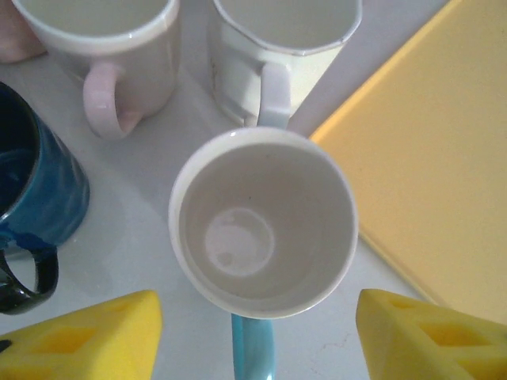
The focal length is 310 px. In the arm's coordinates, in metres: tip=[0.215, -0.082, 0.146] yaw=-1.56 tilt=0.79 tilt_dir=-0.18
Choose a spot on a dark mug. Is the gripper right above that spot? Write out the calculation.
Dark mug: pixel (40, 191)
Where the gripper would land: (245, 302)
Gap right in the picture ≈ -0.093 m
Gap up in the picture ≈ 0.049 m
Picture right, in the arm's axes = (cos(yaw), sin(yaw)) = (cos(-1.56), sin(-1.56)) = (0.011, -1.000)
Picture up, in the arm's axes = (-sin(yaw), cos(yaw)) = (1.000, 0.011)
Move = gap right * picture right + gap up * picture up = -0.093 * (0.011, -1.000) + 0.049 * (1.000, 0.011) = (0.048, 0.094) m
New position = tip + move = (0.215, -0.082) + (0.048, 0.094) = (0.263, 0.012) m
Length of the move = sqrt(0.048^2 + 0.094^2) = 0.106 m
Lined up (within 0.02 m)? 0.106 >= 0.02, so no
